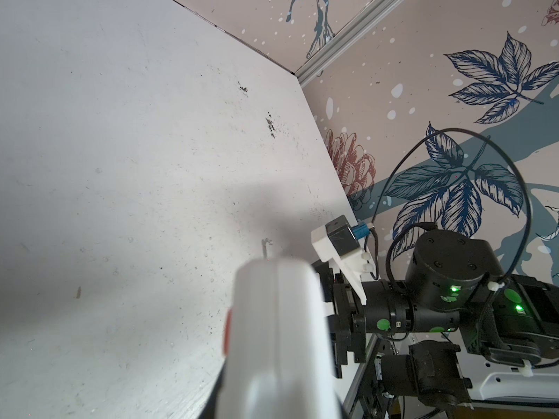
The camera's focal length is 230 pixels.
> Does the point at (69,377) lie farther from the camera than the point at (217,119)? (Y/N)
N
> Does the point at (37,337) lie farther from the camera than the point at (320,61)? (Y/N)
N
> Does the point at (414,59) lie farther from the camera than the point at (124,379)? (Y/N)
Y
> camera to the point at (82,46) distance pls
25.3 centimetres
